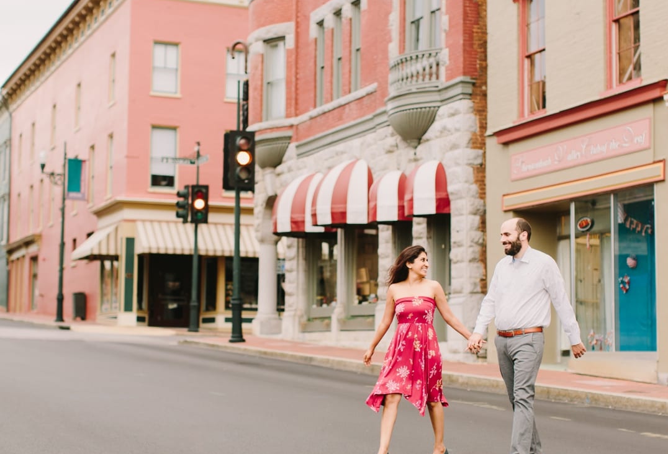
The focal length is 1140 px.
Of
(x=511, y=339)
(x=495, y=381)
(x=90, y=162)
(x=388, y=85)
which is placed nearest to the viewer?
(x=511, y=339)

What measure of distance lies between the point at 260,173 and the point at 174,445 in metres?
21.7

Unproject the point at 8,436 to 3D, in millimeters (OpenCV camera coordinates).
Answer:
(-2934, 1893, 10236)

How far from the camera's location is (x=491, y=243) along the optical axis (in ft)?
69.5

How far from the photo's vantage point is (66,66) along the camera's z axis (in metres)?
50.9

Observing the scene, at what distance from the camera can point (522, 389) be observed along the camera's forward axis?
27.4ft

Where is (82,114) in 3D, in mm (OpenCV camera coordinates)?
(-10645, -4776, 48008)

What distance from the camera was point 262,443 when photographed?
1001cm

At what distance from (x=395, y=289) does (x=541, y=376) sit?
9315 mm

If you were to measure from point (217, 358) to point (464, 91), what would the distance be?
6967mm

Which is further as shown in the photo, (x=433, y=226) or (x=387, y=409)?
(x=433, y=226)

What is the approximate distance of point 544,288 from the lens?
8.50m

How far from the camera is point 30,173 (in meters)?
58.3

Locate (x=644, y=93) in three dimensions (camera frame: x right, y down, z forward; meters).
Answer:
(4.65, -2.00, 17.09)

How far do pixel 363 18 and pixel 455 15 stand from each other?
466cm

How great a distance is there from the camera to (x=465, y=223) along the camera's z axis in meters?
21.4

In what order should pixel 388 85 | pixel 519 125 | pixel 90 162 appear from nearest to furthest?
pixel 519 125 < pixel 388 85 < pixel 90 162

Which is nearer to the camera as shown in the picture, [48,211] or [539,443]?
[539,443]

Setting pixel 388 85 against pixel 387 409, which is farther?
pixel 388 85

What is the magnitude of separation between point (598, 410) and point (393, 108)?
416 inches

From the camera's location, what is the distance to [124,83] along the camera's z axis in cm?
4163

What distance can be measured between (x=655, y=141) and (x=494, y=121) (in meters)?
4.66

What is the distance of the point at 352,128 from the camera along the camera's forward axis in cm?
2634
